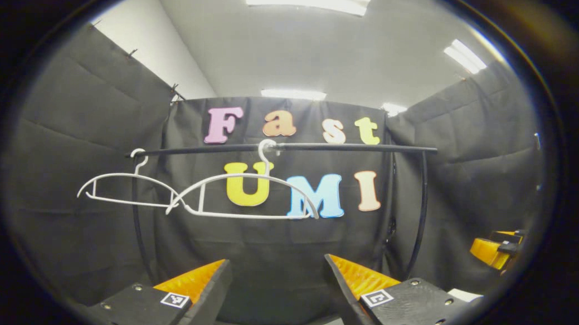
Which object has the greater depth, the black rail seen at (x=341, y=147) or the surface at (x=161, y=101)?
surface at (x=161, y=101)
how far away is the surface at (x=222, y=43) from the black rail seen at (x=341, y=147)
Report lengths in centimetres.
252.4
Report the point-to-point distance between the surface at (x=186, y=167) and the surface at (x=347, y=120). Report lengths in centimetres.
130.0
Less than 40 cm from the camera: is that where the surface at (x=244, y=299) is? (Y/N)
N
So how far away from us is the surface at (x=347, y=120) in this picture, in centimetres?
137.5
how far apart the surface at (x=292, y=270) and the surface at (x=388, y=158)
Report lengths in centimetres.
120.4
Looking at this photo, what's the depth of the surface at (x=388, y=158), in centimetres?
131.5
